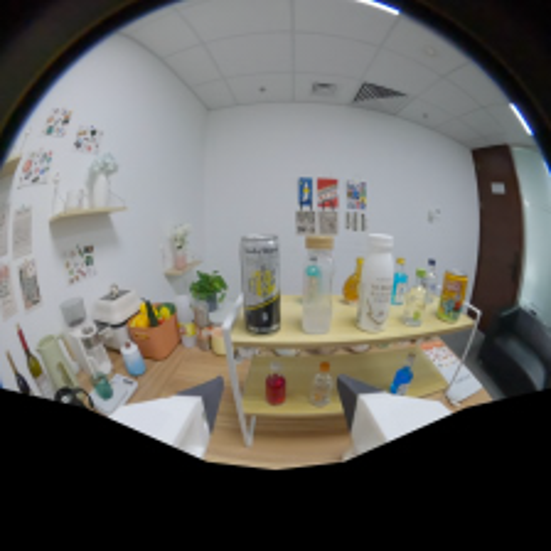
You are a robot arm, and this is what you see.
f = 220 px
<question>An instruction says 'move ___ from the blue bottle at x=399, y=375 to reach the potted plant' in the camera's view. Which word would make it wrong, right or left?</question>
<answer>right</answer>
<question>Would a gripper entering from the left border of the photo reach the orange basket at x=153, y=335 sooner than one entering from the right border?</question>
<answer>yes</answer>
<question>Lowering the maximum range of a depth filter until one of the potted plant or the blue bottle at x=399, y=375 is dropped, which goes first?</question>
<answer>the potted plant</answer>
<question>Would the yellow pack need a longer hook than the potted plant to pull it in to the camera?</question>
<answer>no</answer>
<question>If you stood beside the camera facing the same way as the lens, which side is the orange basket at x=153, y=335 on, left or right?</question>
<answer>left</answer>
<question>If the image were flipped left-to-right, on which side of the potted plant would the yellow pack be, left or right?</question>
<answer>left</answer>
